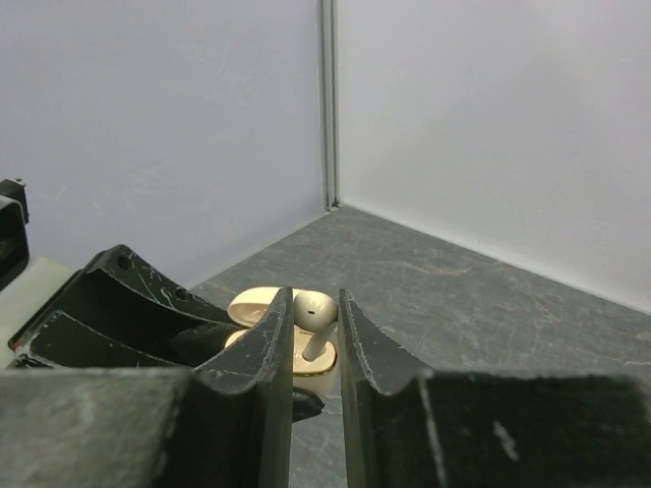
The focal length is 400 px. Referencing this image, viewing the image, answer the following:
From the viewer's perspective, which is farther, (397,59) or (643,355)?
(397,59)

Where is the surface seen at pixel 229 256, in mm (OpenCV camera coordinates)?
(-195, 25, 825)

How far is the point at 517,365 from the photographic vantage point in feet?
1.720

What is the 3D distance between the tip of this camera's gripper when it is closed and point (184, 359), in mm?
107

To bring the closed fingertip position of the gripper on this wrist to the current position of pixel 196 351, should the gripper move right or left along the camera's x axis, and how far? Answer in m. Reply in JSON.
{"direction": "left", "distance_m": 0.065}

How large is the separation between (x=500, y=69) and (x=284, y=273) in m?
0.495

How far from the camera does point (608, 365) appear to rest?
0.519 m

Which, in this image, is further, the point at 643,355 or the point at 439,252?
the point at 439,252

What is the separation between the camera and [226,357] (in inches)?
3.37

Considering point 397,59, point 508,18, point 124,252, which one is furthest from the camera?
point 397,59

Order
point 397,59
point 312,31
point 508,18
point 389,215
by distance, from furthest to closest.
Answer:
point 389,215
point 312,31
point 397,59
point 508,18

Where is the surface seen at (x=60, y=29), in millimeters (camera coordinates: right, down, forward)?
(-331, -271, 495)

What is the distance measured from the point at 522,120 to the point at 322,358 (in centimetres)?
61.8

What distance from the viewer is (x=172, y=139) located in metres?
0.654

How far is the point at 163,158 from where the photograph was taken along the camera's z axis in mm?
653

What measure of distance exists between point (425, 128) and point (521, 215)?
0.238 m

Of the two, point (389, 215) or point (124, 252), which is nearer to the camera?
point (124, 252)

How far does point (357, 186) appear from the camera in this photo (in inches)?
36.93

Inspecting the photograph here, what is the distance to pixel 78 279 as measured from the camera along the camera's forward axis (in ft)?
0.610

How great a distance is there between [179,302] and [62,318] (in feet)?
0.170

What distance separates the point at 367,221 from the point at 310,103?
283 millimetres

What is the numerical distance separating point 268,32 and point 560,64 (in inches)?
19.11

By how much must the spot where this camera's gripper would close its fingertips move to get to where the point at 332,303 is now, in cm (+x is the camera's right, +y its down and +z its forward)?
(0.5, 0.1, 0.0)

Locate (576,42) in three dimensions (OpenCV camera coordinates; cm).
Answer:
(35.4, -28.4, 55.1)

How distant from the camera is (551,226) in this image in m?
0.676

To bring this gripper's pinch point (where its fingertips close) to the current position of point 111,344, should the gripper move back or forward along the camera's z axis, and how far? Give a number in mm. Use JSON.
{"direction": "forward", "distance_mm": 20}

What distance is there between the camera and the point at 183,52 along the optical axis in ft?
2.028
